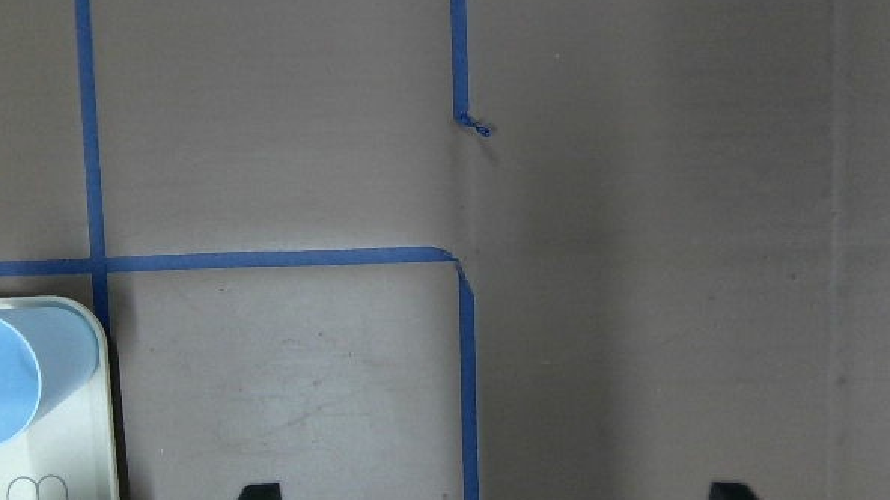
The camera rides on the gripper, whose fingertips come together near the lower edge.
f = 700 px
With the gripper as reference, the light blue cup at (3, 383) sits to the left.
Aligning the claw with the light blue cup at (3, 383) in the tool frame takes 29.3 centimetres left and 5.9 centimetres down.
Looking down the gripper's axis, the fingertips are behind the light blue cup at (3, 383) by 26.8 centimetres.
